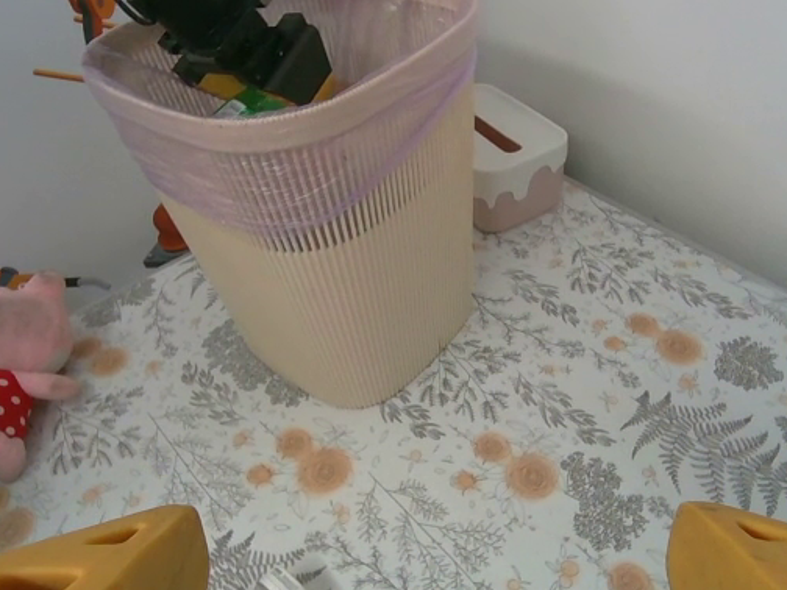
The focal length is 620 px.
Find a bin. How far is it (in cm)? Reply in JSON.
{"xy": [324, 250], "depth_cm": 41.8}
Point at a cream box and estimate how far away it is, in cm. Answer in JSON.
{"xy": [519, 156], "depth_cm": 66.9}
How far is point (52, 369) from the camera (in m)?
0.598
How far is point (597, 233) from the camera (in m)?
0.698
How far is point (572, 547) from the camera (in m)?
0.454
